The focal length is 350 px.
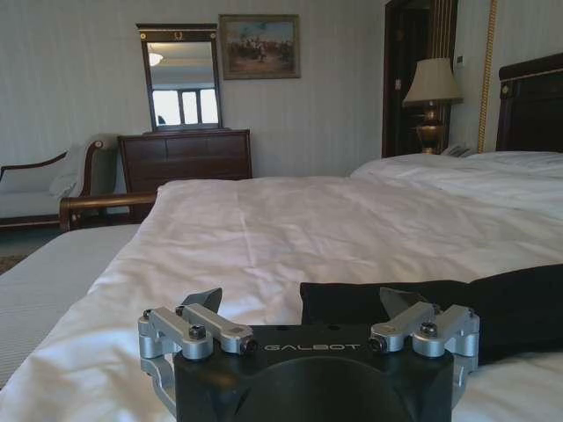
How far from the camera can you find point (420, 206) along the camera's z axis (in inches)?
40.97

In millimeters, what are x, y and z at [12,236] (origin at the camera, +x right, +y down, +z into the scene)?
(-2308, 179, 2934)

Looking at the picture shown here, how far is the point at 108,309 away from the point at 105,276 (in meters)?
0.16

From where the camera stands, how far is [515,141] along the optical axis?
2173 mm

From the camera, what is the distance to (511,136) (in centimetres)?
219.6

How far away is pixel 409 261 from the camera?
2.192 feet

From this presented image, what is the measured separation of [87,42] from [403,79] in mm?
3151

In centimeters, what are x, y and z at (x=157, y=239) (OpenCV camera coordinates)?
(-30.0, 5.6, 82.4)

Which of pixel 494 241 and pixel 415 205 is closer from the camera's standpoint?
pixel 494 241

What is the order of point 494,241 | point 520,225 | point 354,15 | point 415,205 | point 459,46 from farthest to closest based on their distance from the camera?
1. point 354,15
2. point 459,46
3. point 415,205
4. point 520,225
5. point 494,241

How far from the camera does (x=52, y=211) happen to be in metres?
2.78

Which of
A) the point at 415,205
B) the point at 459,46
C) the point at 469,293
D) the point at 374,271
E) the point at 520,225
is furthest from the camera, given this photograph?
the point at 459,46

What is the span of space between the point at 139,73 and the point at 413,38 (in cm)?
280.3

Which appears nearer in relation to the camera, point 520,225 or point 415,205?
point 520,225

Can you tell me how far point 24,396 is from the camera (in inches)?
13.73

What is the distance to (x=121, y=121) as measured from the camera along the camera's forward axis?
11.142ft

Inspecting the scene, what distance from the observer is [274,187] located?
143.5 cm

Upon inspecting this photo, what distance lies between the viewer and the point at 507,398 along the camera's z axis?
0.33 metres

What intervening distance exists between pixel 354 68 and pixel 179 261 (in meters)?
3.65

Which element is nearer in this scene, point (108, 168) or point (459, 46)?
point (459, 46)

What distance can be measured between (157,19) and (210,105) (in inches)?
35.71

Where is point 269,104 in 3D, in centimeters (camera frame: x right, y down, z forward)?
(-14.6, -117.9, 365.8)

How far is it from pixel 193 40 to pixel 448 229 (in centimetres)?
329.6
